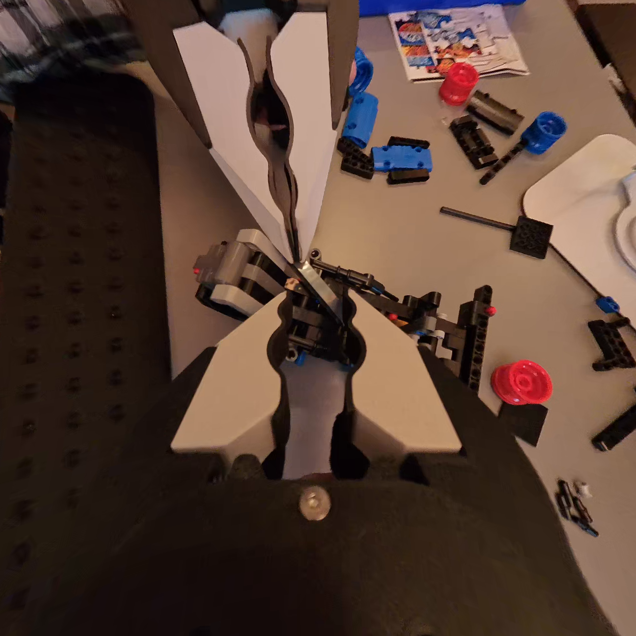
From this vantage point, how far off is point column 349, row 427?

about 0.07 m

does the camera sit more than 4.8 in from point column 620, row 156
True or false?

true

